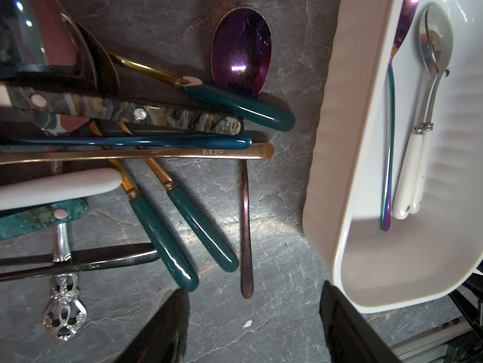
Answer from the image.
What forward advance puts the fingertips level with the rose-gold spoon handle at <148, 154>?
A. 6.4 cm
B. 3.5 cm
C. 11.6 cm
A

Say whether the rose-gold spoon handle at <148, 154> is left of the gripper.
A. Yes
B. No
A

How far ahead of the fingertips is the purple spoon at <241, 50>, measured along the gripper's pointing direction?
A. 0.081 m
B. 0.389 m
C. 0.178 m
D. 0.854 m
A

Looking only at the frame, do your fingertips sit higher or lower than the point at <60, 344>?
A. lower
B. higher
B

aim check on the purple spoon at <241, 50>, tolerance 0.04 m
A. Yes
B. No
B

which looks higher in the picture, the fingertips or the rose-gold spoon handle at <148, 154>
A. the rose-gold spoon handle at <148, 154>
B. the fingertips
A

